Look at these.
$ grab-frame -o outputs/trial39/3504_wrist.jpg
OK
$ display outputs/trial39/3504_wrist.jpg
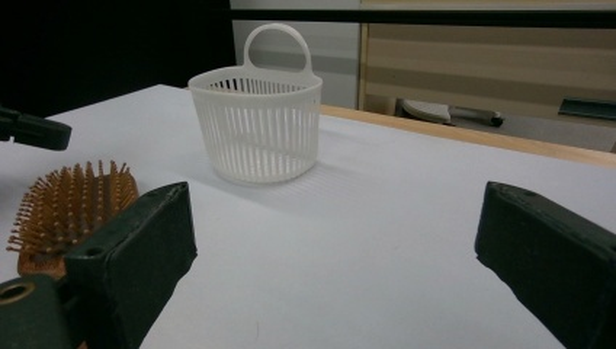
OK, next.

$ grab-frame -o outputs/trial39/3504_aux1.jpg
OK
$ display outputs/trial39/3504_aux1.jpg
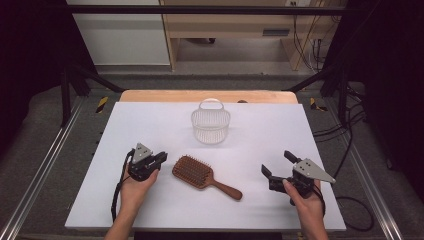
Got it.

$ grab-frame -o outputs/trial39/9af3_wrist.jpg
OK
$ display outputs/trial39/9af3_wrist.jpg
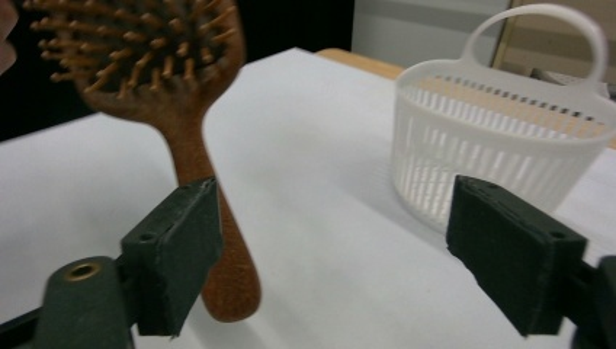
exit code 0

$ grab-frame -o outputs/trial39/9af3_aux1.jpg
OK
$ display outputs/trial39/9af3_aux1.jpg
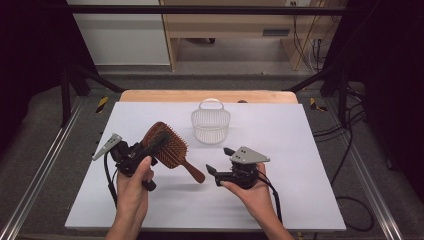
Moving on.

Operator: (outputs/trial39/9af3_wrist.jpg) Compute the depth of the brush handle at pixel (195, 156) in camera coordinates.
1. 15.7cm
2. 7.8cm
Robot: 1. 15.7cm
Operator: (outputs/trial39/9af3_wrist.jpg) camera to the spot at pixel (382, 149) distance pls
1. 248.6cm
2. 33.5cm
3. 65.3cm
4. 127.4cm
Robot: 2. 33.5cm
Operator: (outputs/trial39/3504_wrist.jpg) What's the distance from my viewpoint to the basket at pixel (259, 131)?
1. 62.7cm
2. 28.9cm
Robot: 2. 28.9cm
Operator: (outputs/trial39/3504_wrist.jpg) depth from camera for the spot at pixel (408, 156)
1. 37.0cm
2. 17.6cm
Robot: 1. 37.0cm
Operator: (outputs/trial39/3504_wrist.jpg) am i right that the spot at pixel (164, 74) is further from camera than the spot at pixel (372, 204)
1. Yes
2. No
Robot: 1. Yes
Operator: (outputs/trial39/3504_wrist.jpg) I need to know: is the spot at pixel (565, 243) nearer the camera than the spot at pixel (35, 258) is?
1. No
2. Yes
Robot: 2. Yes
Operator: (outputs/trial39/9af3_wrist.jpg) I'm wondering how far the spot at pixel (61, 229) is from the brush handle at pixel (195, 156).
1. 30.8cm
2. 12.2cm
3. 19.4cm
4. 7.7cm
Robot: 3. 19.4cm
